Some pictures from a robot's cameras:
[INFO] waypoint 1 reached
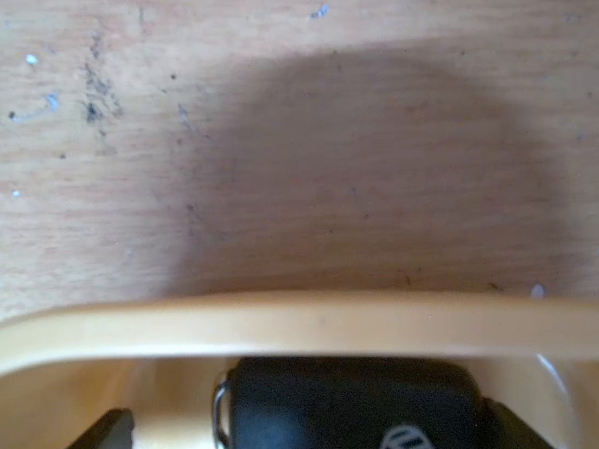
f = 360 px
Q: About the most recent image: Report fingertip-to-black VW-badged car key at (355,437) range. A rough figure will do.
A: approx. 2cm
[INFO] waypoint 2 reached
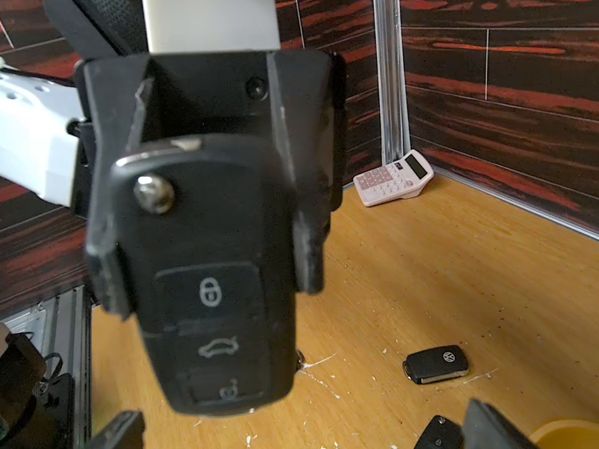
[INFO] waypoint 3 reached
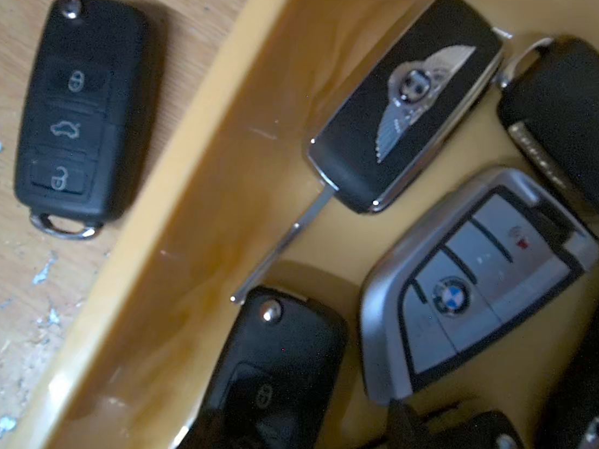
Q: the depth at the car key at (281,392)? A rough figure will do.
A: approx. 10cm
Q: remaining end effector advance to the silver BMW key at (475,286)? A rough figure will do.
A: approx. 2cm
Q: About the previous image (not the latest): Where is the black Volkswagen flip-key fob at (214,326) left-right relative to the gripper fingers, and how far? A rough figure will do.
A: left 2cm
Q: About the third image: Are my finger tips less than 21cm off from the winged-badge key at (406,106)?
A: yes
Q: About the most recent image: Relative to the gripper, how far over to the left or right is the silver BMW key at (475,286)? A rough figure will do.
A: right 5cm
